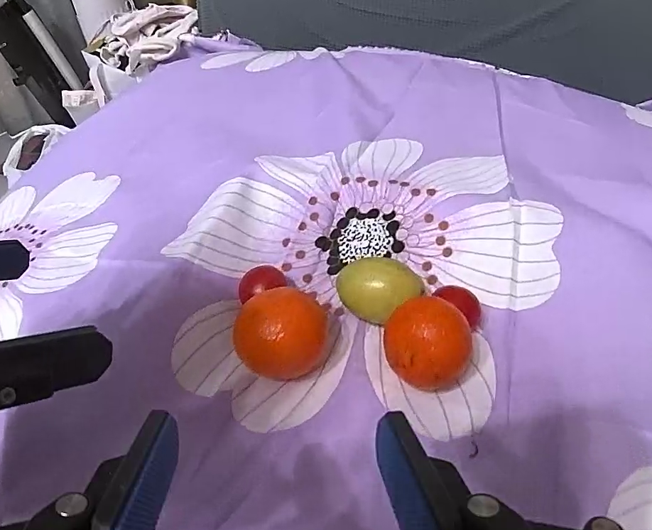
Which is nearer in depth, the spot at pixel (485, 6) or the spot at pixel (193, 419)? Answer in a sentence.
The spot at pixel (193, 419) is in front.
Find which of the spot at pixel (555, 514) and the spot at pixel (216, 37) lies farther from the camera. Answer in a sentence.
The spot at pixel (216, 37) lies farther out.
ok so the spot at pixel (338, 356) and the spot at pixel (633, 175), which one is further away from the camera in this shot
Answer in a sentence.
That would be the spot at pixel (633, 175).
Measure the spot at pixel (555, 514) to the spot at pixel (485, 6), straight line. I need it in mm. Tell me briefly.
578 millimetres or so.
